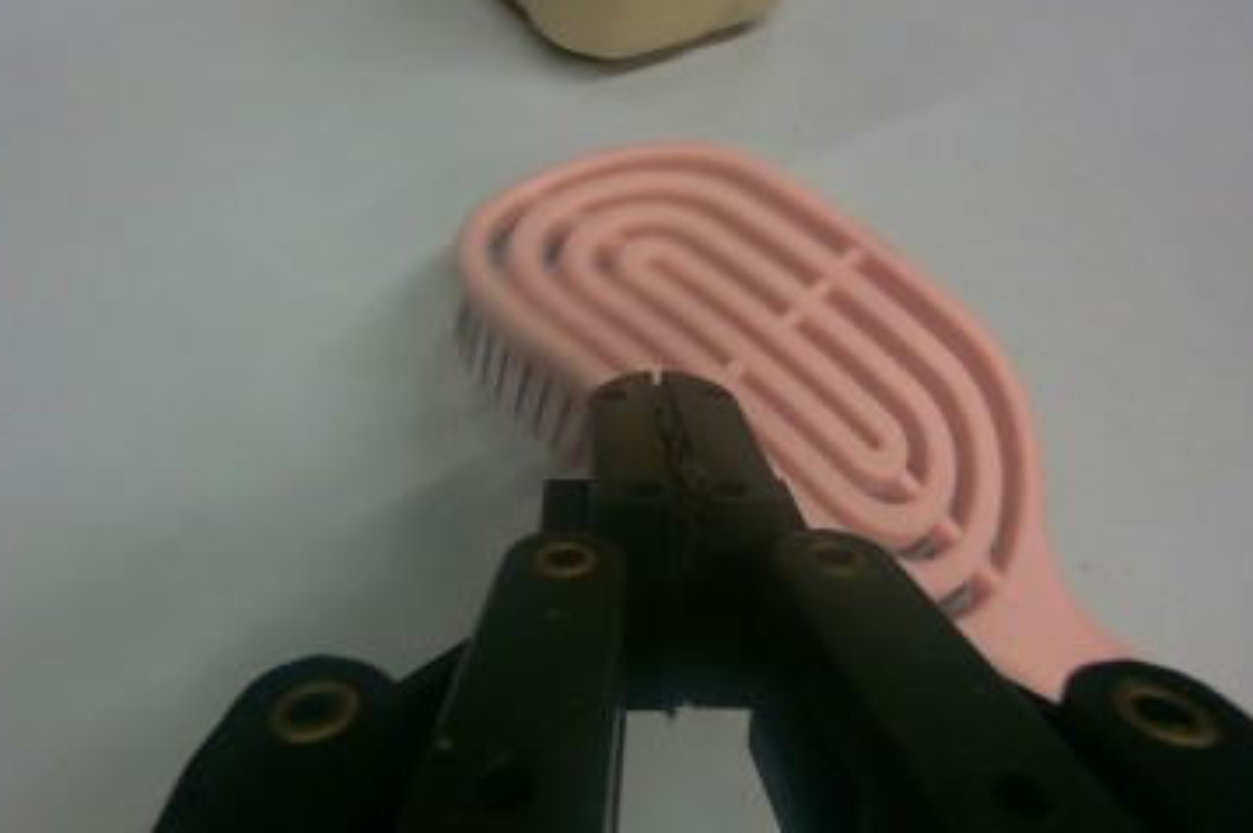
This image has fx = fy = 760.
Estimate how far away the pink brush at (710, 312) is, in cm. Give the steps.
Actual size: about 12.0 cm
Endpoints: (509, 190), (1042, 514)
Size in pixels = sqrt((1042 - 509)^2 + (514 - 190)^2) = 624 px
Distance = focal length * actual size / size in pixels = 760 * 12.0 / 624 = 14.6 cm
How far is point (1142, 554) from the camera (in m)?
0.159
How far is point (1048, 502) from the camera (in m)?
0.162
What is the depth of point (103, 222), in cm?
16.5
